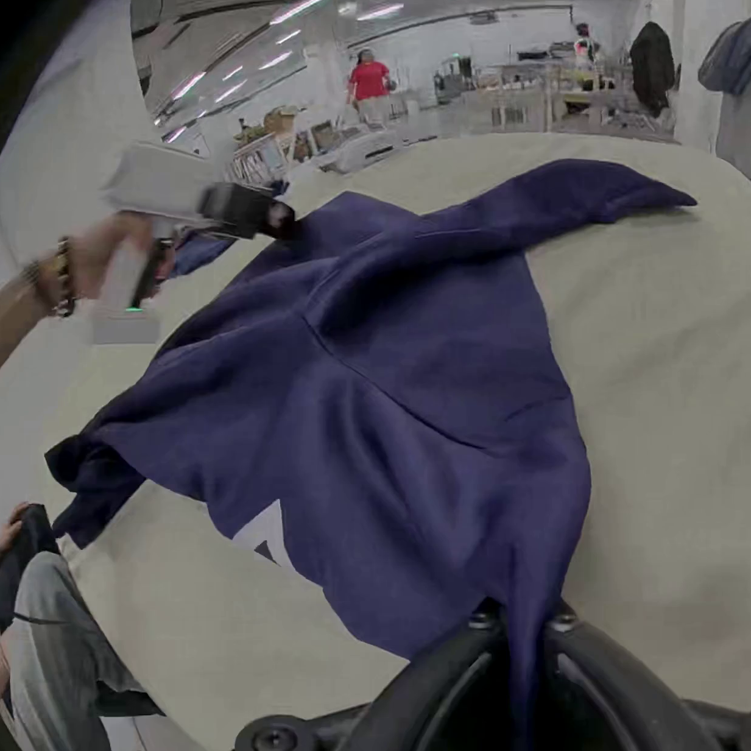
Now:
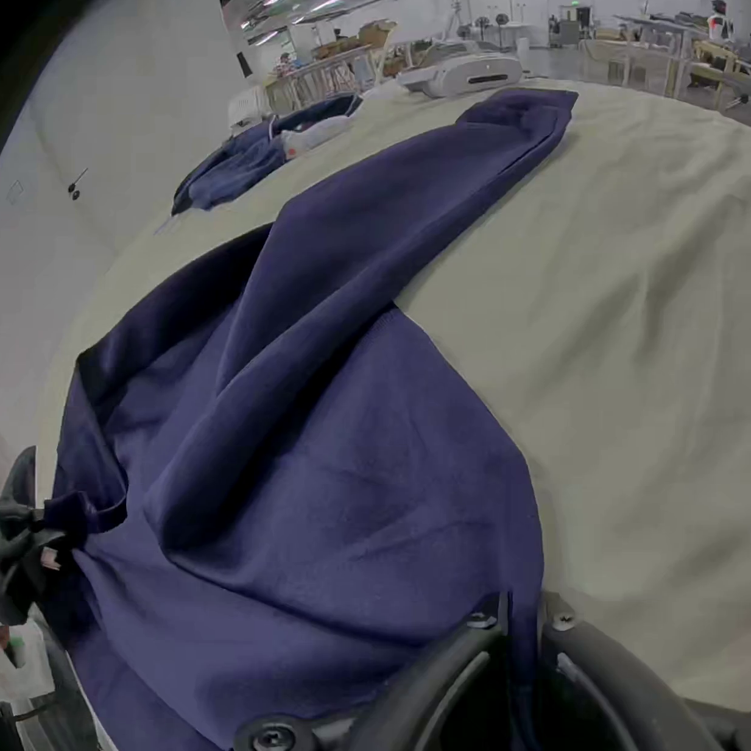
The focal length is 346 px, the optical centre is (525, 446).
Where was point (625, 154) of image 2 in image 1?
[458, 179]
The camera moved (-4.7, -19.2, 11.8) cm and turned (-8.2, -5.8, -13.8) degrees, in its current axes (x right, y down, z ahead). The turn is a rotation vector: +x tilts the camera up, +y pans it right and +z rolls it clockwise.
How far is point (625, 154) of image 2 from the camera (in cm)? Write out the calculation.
Match in image 1: (458, 179)
Lens distortion: too large to triangulate
Depth by eye ≈ 23.0 cm
